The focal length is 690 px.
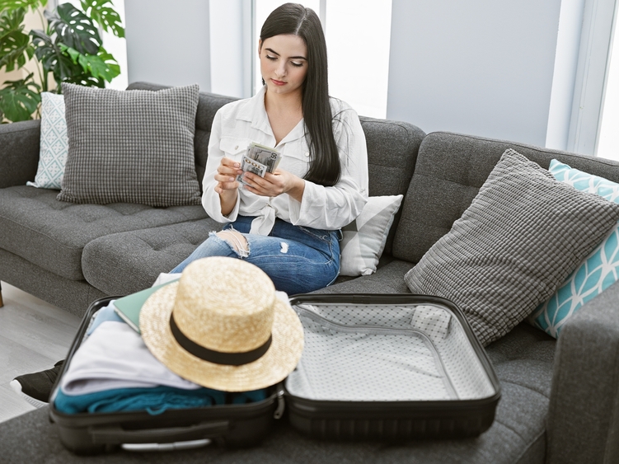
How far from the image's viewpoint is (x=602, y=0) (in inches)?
91.0

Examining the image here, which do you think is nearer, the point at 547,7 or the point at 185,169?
the point at 547,7

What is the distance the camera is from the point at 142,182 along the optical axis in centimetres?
272

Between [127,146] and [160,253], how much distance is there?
676 mm

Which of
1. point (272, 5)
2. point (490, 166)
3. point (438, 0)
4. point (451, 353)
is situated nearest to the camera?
point (451, 353)

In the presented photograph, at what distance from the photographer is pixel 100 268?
2267mm

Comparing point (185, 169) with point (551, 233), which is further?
point (185, 169)

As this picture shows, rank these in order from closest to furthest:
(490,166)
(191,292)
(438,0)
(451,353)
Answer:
(191,292) → (451,353) → (490,166) → (438,0)

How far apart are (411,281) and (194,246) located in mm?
806

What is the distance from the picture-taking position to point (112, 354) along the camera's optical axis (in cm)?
120

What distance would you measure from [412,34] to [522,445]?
5.77 feet

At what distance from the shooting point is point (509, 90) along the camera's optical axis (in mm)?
2418

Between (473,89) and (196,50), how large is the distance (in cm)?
156

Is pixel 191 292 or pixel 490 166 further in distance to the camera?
pixel 490 166

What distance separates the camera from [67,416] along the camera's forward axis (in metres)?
1.15

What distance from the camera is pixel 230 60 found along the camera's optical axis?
138 inches

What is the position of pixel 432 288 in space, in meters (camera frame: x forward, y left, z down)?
(1.81, -0.32, 0.15)

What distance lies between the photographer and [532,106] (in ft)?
7.86

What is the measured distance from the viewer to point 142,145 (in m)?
2.72

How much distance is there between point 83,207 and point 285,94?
1032 mm

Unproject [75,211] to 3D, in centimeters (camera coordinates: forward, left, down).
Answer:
(263, 88, -8)

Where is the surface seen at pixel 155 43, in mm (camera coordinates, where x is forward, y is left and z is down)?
(3652, 807, -989)

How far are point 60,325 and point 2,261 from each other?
1.10 feet
